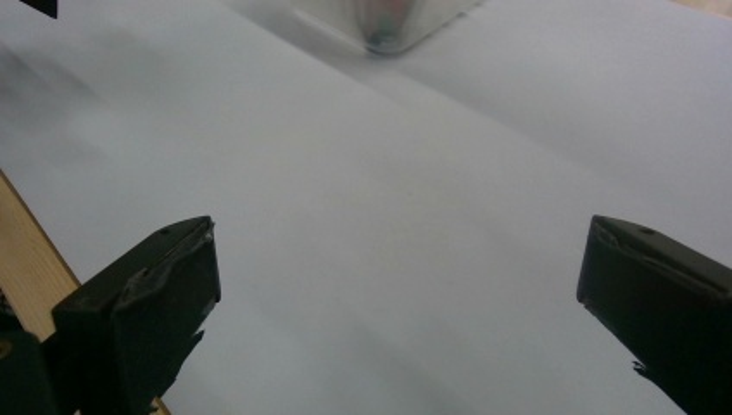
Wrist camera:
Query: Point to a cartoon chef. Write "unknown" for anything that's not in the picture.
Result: unknown
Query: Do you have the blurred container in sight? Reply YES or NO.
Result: YES
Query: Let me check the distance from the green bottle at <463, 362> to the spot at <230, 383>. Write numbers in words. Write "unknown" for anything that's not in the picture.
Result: unknown
